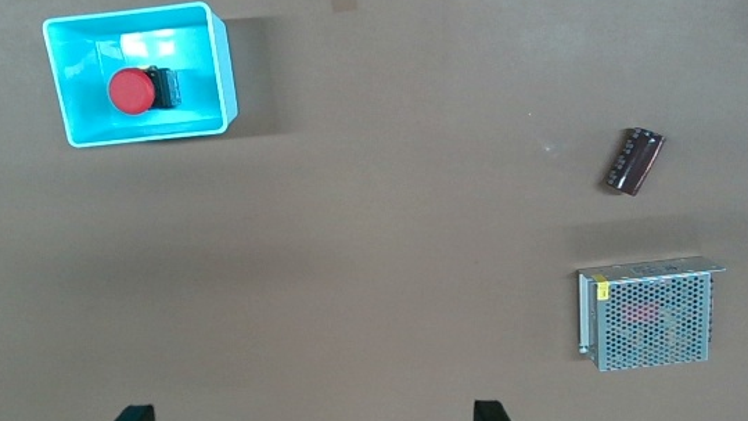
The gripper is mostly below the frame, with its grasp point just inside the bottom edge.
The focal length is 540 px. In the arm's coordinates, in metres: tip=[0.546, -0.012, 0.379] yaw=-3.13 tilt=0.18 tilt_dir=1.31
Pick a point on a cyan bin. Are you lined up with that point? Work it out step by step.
Cyan bin: at (226, 68)
Going straight down, the gripper lands at: (360, 173)
Offset right in the picture ≈ -0.120 m
Offset up in the picture ≈ 0.104 m
Picture right, in the arm's axes = (cos(yaw), sin(yaw)) = (cos(-3.13), sin(-3.13)) = (-1.000, -0.012)
Picture up, in the arm's axes = (-sin(yaw), cos(yaw)) = (0.012, -1.000)
Move = offset right × picture right + offset up × picture up = -0.120 × (-1.000, -0.012) + 0.104 × (0.012, -1.000) = (0.121, -0.103) m
Goal = tip + move = (0.546, -0.012) + (0.121, -0.103) = (0.667, -0.115) m
Length of the move = √(0.121² + (-0.103)²) = 0.159 m
Lined up (within 0.02 m)? 0.159 ≥ 0.02, so no
